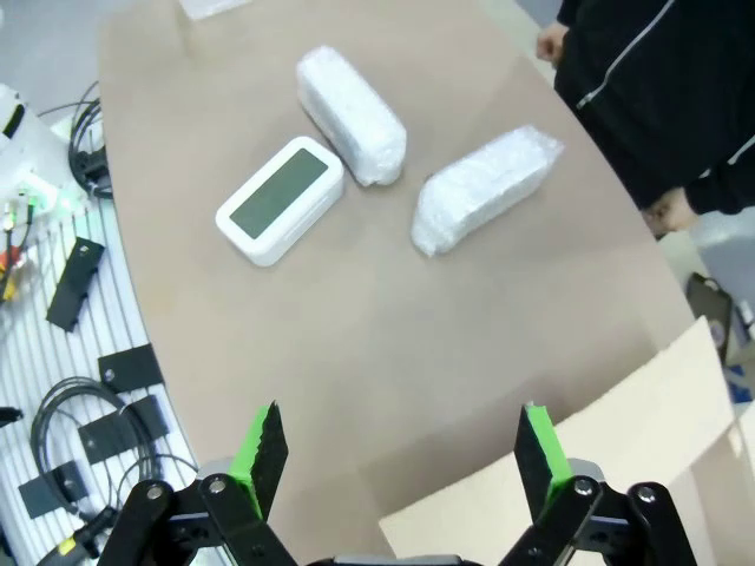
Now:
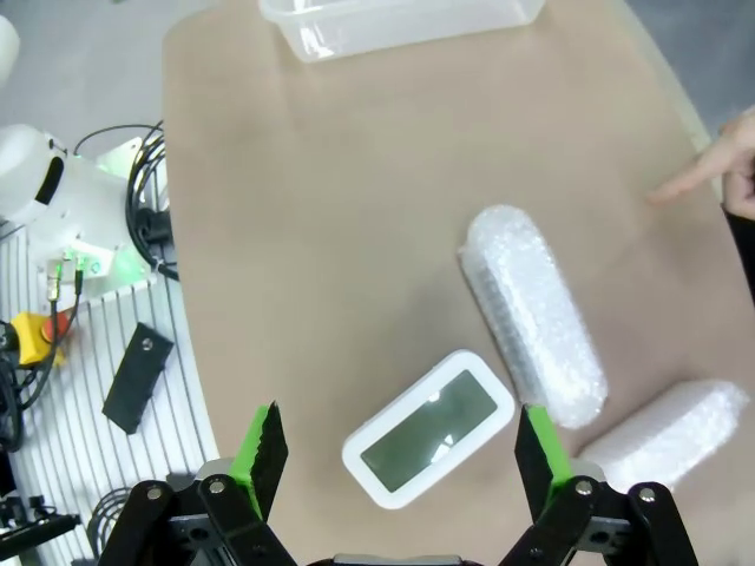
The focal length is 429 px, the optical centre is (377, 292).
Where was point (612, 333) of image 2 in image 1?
[430, 134]
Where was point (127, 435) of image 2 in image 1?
[66, 333]
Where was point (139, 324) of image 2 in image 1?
[78, 238]
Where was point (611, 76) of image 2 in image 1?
out of view
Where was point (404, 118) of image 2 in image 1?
[262, 38]
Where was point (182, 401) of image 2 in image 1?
[111, 294]
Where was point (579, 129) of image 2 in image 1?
[390, 24]
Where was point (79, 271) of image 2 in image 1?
[31, 206]
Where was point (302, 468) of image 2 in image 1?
[195, 264]
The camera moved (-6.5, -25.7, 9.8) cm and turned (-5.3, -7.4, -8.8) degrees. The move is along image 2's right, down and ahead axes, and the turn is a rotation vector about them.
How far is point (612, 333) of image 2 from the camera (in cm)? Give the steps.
In image 1: (430, 134)
Lens distortion: too large to triangulate
Depth by eye ≈ 36.3 cm
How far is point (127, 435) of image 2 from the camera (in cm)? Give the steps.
In image 1: (66, 333)
Lens distortion: too large to triangulate
Depth by eye ≈ 51.7 cm
